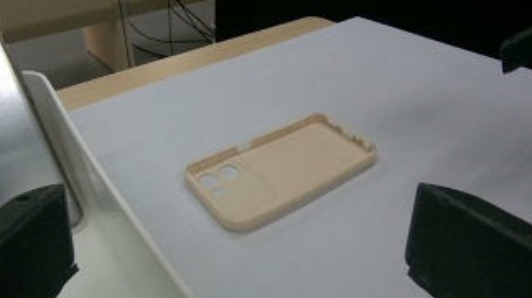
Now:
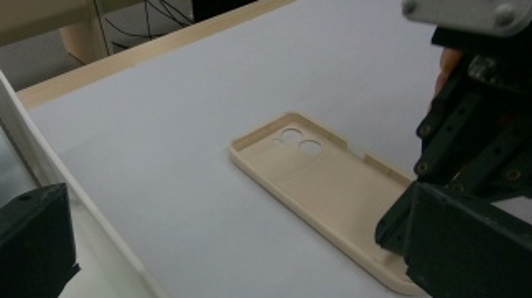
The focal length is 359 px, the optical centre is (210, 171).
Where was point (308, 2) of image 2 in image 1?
[335, 30]
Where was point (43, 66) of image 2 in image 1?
[63, 62]
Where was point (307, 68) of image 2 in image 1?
[329, 98]
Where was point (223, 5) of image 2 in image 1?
[245, 19]
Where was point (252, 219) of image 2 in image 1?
[270, 244]
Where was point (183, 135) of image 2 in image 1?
[207, 154]
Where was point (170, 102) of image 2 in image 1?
[196, 120]
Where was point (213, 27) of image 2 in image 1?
[239, 46]
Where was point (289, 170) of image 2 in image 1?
[307, 199]
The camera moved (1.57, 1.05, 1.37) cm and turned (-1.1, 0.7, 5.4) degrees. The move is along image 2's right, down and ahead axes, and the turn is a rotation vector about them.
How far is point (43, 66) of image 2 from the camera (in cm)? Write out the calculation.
Match in image 1: (63, 62)
Lens distortion: small
Without the rotation = (63, 62) rotated by (1.1, -0.7, -5.4) degrees = (47, 69)
Shift in x = 47 - 43 = 4 px, too small to triangulate
Estimated depth ≈ 204.8 cm
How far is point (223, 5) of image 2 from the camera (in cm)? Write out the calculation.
Match in image 1: (245, 19)
Lens distortion: small
Without the rotation = (245, 19) rotated by (1.1, -0.7, -5.4) degrees = (226, 9)
Shift in y = 9 - 5 = 4 px, too small to triangulate
Estimated depth ≈ 155.1 cm
